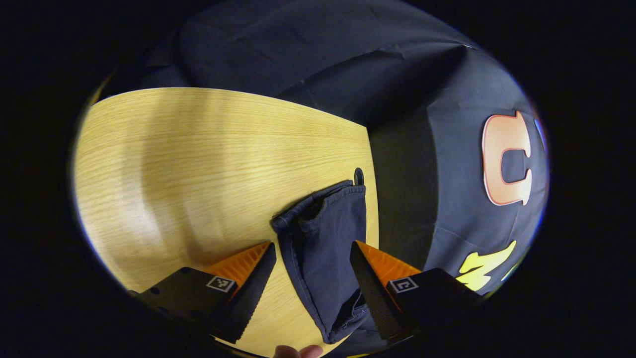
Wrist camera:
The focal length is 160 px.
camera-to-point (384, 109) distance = 37.1 centimeters
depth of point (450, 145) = 27.5 centimeters
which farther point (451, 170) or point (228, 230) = point (451, 170)
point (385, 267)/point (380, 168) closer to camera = point (385, 267)
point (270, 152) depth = 15.0 centimeters
